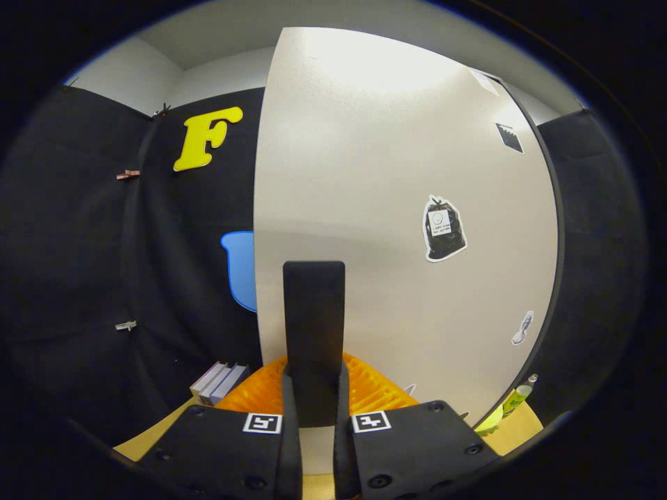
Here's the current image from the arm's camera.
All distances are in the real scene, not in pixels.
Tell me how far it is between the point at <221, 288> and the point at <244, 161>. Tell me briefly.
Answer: About 0.513 meters apart.
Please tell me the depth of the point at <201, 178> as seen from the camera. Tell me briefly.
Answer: Around 0.694 meters.
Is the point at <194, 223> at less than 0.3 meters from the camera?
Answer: No
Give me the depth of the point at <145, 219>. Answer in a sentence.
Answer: It's about 0.680 meters away.
